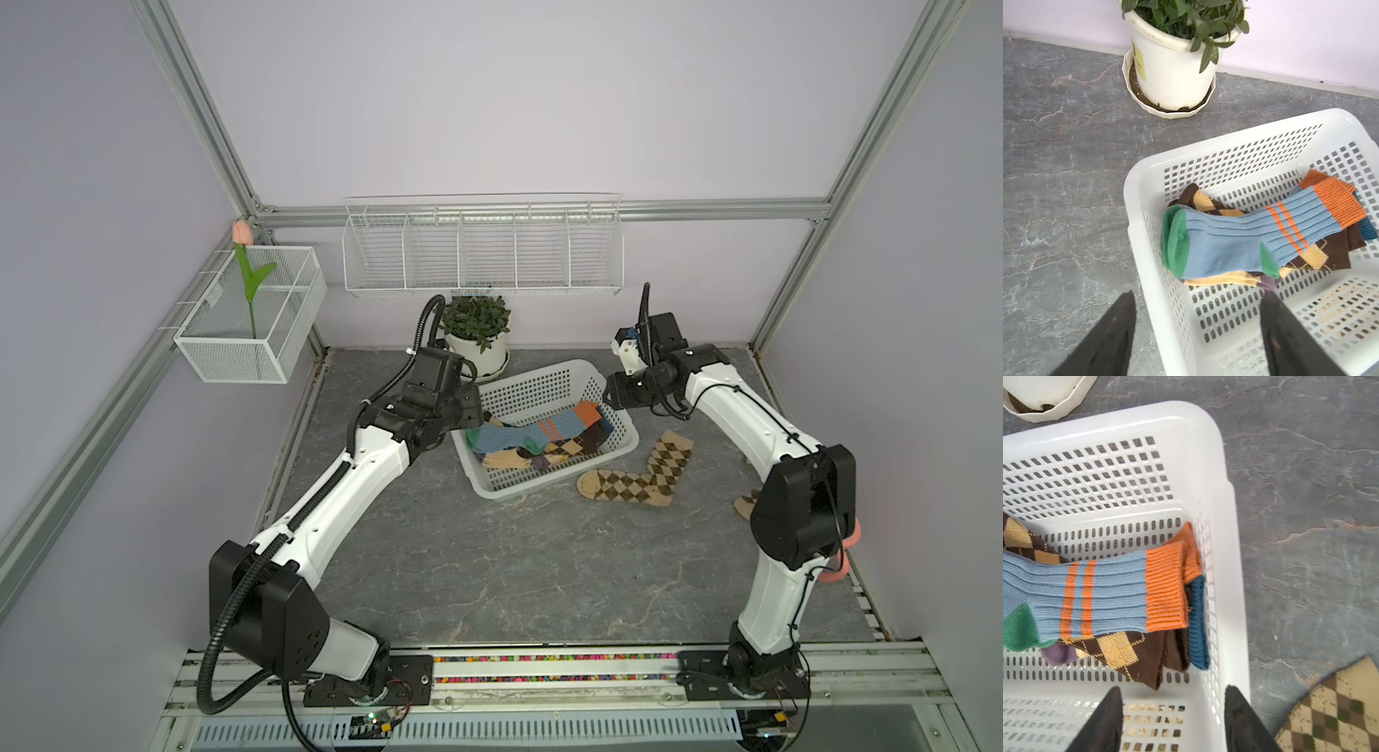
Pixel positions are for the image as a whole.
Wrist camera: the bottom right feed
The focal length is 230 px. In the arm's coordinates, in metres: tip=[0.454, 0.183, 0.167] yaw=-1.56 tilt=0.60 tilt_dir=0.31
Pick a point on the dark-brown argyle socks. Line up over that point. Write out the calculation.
Dark-brown argyle socks: at (1126, 656)
Spot straight below the gripper: (1194, 652)
Error right in the picture ≈ -0.068 m
Error up in the picture ≈ -0.011 m
Picture right, in the arm's axes = (cos(yaw), sin(yaw)) = (cos(-1.56), sin(-1.56)) = (0.011, -1.000)
Picture up, in the arm's axes = (-sin(yaw), cos(yaw)) = (1.000, 0.011)
Move = error right × picture right + error up × picture up = -0.068 × (0.011, -1.000) + (-0.011) × (1.000, 0.011) = (-0.012, 0.068) m
Goal = tip + move = (0.454, 0.183) + (-0.012, 0.068) = (0.442, 0.251) m
Length of the move = √((-0.012)² + 0.068²) = 0.069 m
Lined up already (within 0.02 m)? 0.069 ≥ 0.02, so no
